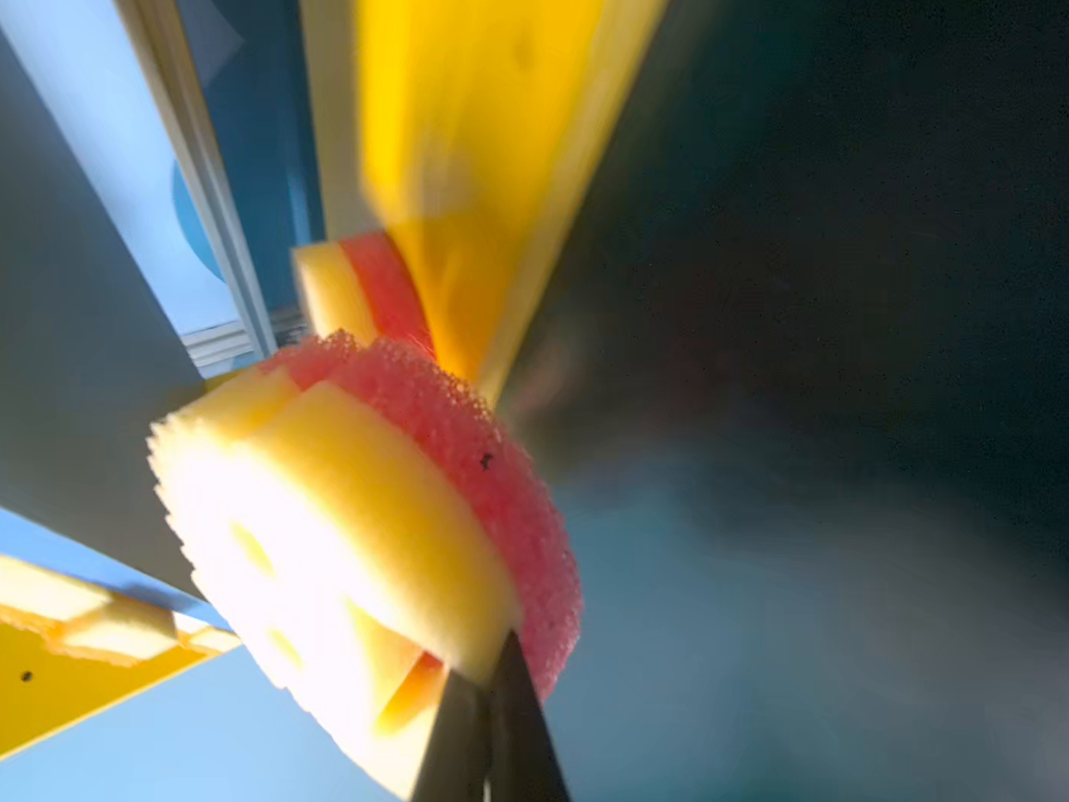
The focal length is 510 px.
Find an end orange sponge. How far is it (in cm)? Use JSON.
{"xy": [362, 514], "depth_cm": 8.1}
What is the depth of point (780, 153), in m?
0.07
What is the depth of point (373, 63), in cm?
18.2
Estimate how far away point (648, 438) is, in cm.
12.1
